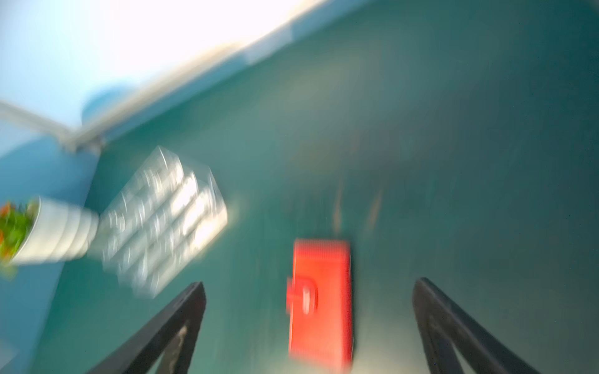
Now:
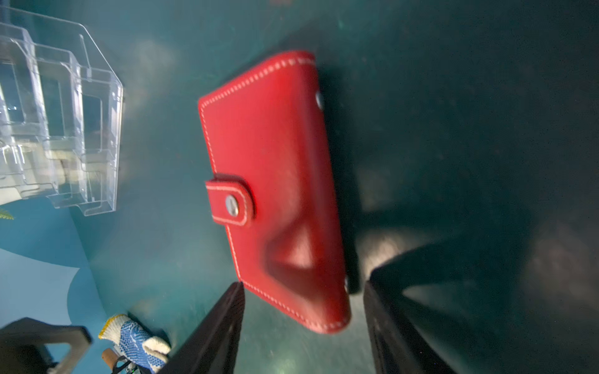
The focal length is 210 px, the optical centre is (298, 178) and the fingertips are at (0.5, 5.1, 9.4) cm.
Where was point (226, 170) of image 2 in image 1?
[305, 275]
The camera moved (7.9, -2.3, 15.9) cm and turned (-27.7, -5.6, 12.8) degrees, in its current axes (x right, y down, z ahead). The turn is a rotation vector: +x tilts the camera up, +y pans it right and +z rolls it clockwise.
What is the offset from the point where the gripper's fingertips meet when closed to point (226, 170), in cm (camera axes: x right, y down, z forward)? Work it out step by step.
Match in image 1: (305, 275)
Lens distortion: small
With the camera's turn undone = (305, 275) rotated by (27.7, 5.6, -12.8) degrees = (333, 163)
Disparity in x = 333 - 226 = 107 px
Pixels from centre = 333 - 298 = 35 px
Depth = (focal length * move right - pixels from centre * move ahead) / disparity = (210 * 7.9 - 35 * 15.9) / 107 = (1659 - 556.5) / 107 = 1102.5 / 107 = 10.3 cm
Right of the camera = (x - centre x) * depth / focal length = (226 - 298) * 10.3 / 210 = -3.5 cm
Down from the camera = (y - centre y) * depth / focal length = (170 - 178) * 10.3 / 210 = -0.4 cm
From the fingertips = (right, down, depth) - fingertips = (-3.5, -0.4, 10.3) - (0.5, 5.1, 9.4) = (-4.0, -5.5, 0.9) cm
Would closing now pinch that exact spot? no
